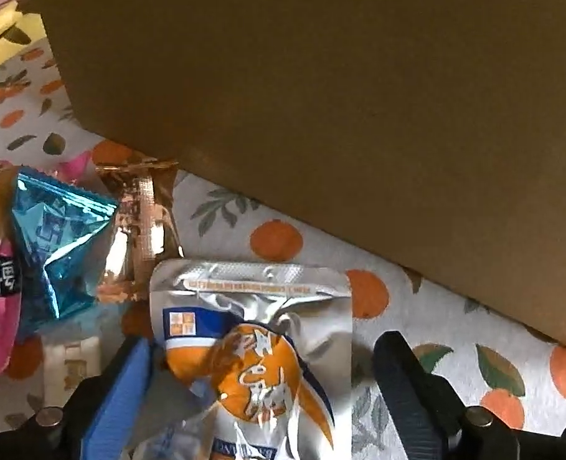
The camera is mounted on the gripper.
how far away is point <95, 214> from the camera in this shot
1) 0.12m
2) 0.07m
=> 1) 0.12m
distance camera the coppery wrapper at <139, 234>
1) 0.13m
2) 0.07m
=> 1) 0.13m
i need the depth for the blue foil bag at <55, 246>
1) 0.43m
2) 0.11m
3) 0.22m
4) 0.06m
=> 2) 0.11m
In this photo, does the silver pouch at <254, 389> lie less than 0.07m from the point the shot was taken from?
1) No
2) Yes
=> 1) No
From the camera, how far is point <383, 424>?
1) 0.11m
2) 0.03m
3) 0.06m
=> 1) 0.11m
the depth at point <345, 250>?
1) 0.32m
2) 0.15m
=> 2) 0.15m
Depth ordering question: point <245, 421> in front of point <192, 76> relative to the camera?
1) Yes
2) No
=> 1) Yes
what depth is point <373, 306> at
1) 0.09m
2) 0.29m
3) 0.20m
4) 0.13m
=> 4) 0.13m
